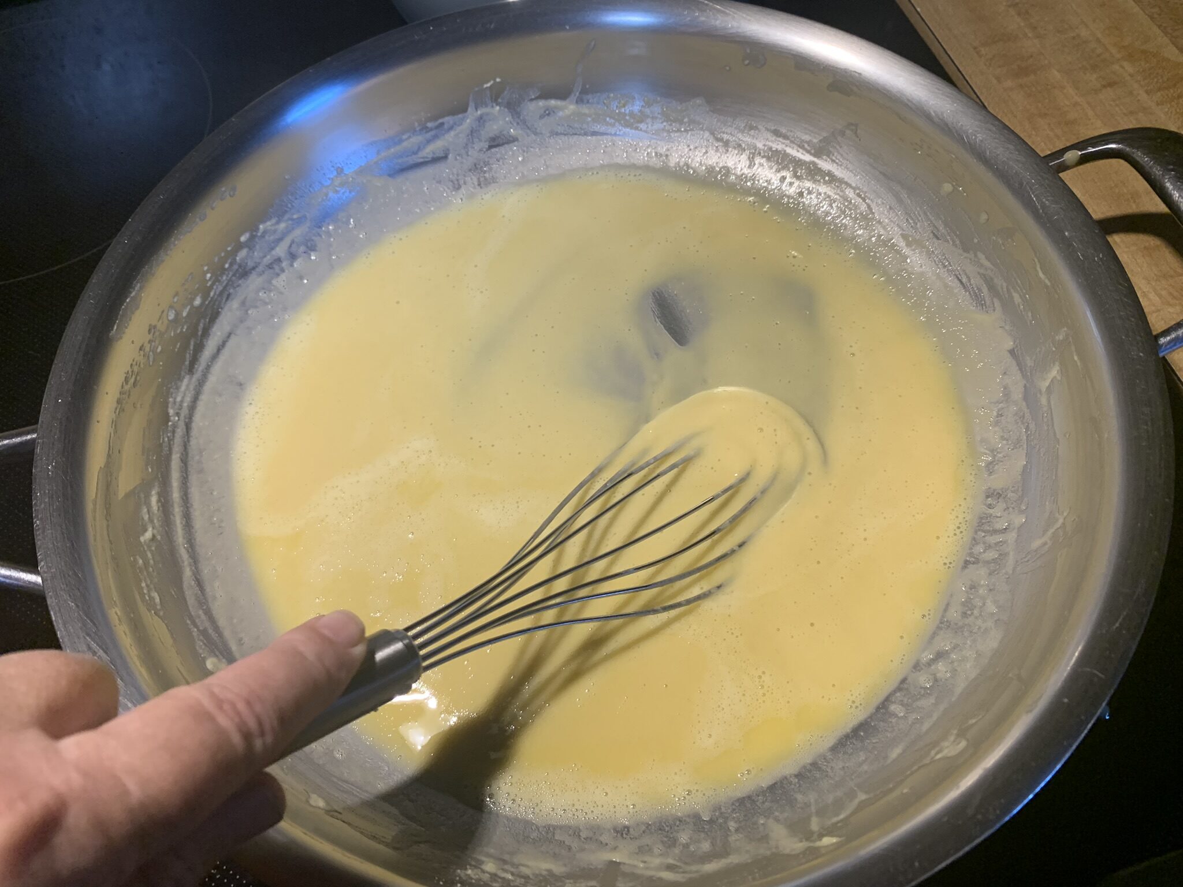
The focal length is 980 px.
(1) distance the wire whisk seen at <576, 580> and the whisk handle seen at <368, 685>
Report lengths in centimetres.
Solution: My estimate is 10.8 centimetres.
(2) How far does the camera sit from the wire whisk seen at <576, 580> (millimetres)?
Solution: 316 millimetres.
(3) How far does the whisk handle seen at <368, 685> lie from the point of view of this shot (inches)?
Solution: The depth is 8.6 inches.
